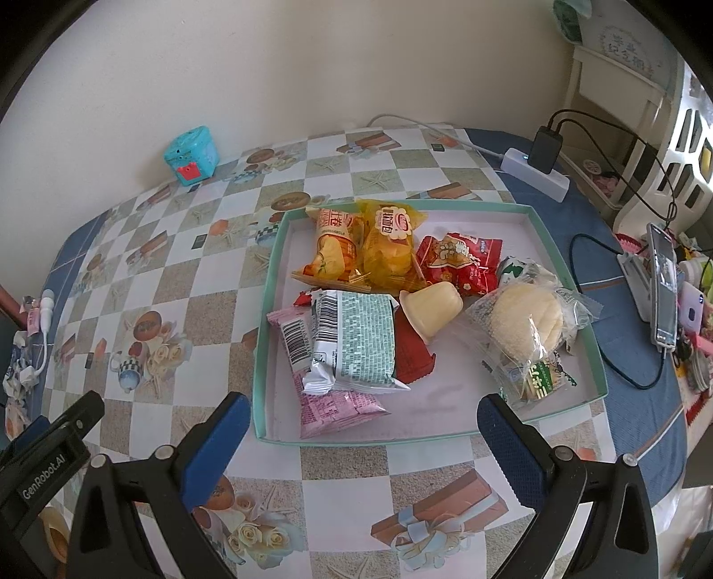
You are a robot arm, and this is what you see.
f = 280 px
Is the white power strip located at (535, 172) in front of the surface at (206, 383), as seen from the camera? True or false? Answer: false
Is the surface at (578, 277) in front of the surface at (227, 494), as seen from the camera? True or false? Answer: false
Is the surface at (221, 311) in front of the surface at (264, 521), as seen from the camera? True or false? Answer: false
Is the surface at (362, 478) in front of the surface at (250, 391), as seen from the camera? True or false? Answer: true
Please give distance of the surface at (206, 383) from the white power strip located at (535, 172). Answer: 0.506 metres
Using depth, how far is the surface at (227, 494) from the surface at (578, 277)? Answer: 0.425 metres
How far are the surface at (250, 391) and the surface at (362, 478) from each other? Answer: 0.117 metres
